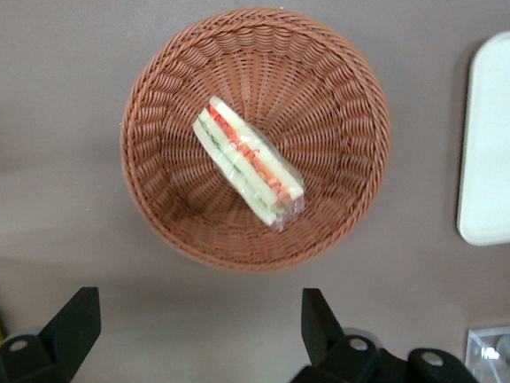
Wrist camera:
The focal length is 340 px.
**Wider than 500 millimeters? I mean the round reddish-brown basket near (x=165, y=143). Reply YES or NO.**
NO

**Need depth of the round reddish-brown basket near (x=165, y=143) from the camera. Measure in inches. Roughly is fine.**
16 inches

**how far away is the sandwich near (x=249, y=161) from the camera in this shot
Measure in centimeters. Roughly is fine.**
34 centimeters

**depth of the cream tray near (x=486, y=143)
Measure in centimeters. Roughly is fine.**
43 centimeters

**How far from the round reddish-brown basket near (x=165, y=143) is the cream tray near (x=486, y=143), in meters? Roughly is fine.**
0.40 meters

